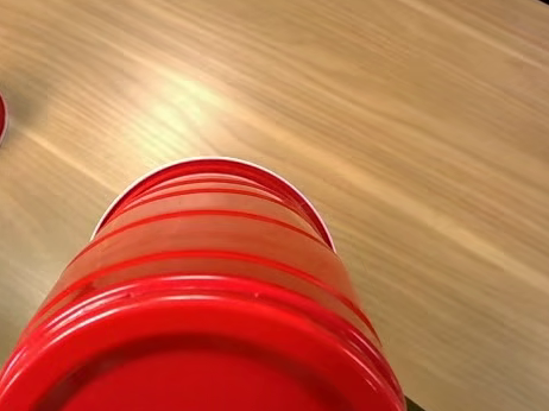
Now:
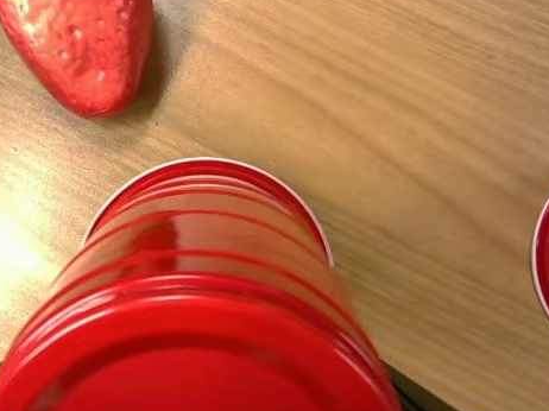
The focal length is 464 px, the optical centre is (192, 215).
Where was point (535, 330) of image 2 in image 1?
out of view
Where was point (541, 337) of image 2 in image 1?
out of view
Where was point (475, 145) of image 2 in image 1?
out of view
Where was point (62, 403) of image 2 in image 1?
on the gripper
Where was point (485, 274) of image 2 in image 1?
out of view
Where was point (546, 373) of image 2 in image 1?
out of view
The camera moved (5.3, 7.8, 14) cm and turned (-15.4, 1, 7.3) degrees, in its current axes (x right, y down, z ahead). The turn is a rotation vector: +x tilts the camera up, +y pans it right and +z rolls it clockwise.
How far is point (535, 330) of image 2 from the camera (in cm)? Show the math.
Same point in image 1: out of view, so can't triangulate
Depth by eye ≈ 19.6 cm
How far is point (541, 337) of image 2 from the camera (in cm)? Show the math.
Same point in image 1: out of view, so can't triangulate
Depth by eye ≈ 19.6 cm
